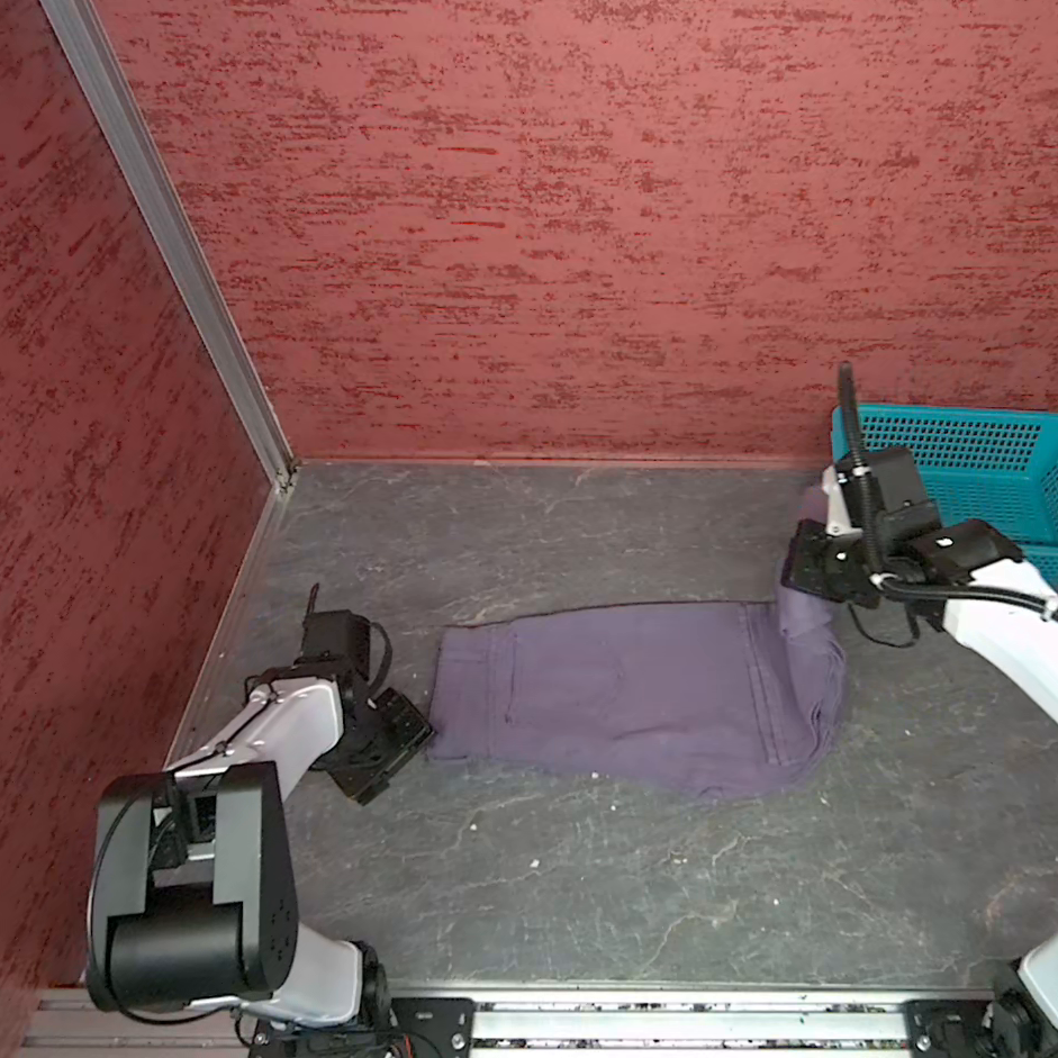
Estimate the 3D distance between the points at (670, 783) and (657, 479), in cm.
48.4
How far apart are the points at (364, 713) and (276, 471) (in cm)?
67.0
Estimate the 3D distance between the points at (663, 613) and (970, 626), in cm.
52.5
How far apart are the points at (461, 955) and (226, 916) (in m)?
0.420
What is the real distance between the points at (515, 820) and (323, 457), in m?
0.678
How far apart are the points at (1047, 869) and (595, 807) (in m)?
0.487
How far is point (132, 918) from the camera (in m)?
0.445
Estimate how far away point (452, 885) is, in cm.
85.3
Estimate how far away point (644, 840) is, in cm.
88.1
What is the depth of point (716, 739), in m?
0.944
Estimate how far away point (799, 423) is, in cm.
120.8
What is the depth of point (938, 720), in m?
0.968
